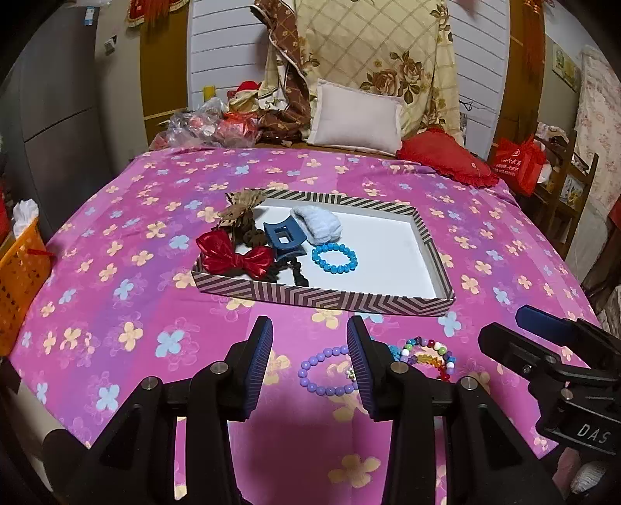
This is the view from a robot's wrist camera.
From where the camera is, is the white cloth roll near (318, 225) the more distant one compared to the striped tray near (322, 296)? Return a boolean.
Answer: true
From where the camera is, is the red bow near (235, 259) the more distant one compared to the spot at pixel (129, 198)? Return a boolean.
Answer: false
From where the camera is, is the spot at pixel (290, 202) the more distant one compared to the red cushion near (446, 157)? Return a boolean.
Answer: false
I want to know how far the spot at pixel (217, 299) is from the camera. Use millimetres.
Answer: 284 millimetres.
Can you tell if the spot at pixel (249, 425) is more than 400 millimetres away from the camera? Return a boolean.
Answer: false
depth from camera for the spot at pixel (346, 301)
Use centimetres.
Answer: The camera is 26.9 centimetres from the spot at pixel (346, 301).
